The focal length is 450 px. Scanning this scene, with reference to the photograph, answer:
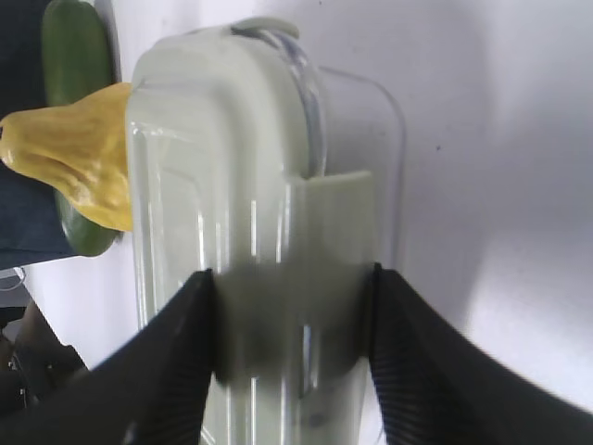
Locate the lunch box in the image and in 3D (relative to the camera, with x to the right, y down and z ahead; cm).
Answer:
(250,241), at (-1.0, 0.8, 9.7)

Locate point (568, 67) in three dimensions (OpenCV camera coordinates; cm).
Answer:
(6.6, -3.4, 11.3)

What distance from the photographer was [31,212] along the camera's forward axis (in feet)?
1.088

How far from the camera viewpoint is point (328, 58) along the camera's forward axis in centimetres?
17.0

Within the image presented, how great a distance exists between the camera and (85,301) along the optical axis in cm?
44.2

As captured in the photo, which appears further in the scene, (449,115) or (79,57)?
(79,57)

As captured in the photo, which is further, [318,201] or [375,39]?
[375,39]

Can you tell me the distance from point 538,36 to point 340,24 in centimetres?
6.9

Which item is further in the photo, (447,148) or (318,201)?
(447,148)

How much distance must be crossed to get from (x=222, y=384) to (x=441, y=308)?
0.075 metres

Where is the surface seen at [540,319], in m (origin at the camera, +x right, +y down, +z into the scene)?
(0.066, 0.031, 0.125)

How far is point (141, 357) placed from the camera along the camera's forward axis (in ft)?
0.255

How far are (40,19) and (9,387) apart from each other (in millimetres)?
602

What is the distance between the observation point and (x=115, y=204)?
21.9 centimetres

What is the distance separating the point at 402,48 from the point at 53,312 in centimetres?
55.1

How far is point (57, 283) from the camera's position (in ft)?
1.695

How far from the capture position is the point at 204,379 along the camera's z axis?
0.100 m

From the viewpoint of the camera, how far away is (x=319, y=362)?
3.83 inches
